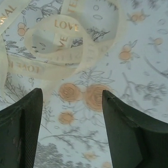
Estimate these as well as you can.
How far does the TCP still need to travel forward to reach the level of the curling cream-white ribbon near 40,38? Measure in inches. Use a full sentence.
For the fingertips to be even with the curling cream-white ribbon near 40,38, the arm must advance 4.1 inches.
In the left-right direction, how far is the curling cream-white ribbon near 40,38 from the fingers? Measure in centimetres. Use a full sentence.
The horizontal offset in the image from the tool tip to the curling cream-white ribbon near 40,38 is 4.3 centimetres to the left.
